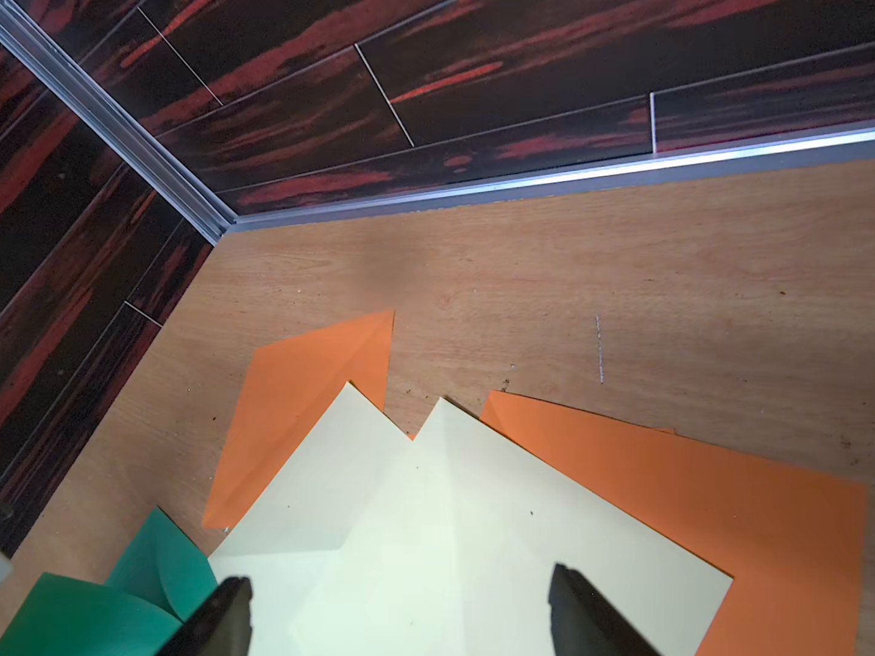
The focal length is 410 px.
Which edge of the photo, left or right, is the green paper @ x=161, y=572 nearer to? Return JSON.
=> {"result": "left"}
To centre the orange paper @ x=300, y=371, which direction would be productive to pan, right or left? Return JSON.
=> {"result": "left"}
